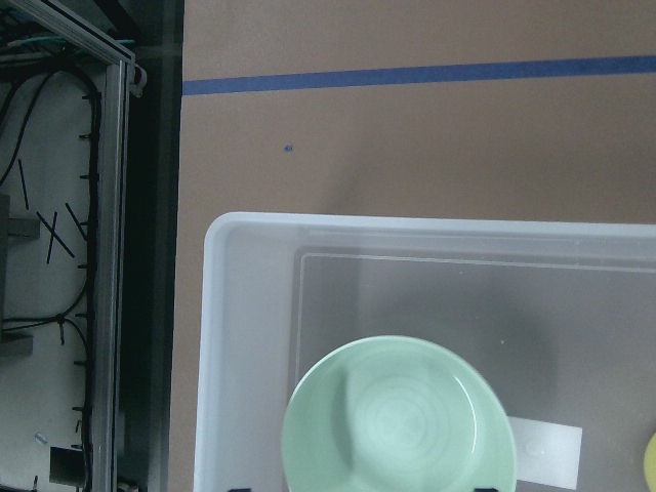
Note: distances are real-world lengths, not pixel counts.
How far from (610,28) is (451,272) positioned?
6.58 inches

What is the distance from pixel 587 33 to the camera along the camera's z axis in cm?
27.6

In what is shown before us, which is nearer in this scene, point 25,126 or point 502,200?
point 502,200

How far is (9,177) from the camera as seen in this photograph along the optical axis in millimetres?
1230

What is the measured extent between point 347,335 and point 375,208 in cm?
8.2

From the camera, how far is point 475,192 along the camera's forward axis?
0.288m

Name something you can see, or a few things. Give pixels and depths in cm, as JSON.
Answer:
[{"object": "translucent box", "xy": [410, 224], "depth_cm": 19.5}, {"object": "mint-green bowl", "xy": [400, 420], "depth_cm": 29.2}]

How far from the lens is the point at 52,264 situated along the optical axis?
1.188 metres

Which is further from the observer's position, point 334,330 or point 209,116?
point 209,116

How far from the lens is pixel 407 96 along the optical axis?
0.298 meters

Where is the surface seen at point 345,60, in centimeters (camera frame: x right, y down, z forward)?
(1.1, -12.1, 30.7)

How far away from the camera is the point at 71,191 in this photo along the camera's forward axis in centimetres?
118.2

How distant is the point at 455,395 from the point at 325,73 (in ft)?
0.714

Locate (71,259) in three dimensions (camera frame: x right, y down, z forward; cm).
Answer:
(-63.4, 2.7, 117.5)

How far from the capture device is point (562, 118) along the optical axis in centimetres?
27.8

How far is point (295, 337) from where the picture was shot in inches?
12.19

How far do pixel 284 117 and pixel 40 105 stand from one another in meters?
1.175

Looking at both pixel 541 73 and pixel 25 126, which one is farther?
pixel 25 126
